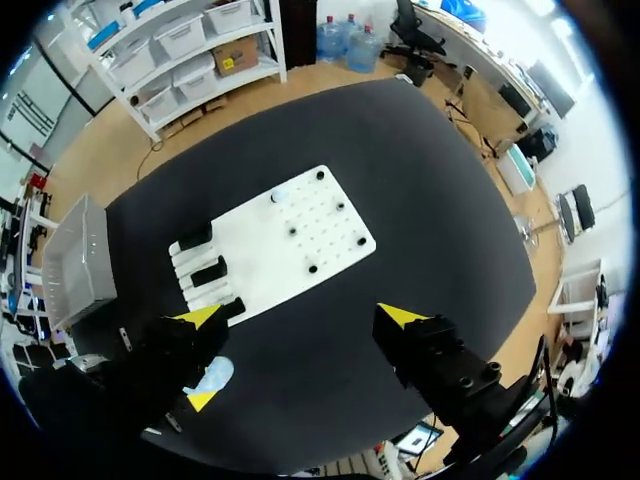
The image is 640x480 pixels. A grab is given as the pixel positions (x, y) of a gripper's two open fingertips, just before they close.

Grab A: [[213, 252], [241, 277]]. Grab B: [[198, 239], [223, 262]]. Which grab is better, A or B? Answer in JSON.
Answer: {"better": "A", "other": "finger_hits_object"}

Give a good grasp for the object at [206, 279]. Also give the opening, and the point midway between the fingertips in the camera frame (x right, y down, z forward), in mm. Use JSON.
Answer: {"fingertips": [[209, 260], [219, 286]], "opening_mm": 42, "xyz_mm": [-134, 58, 282]}

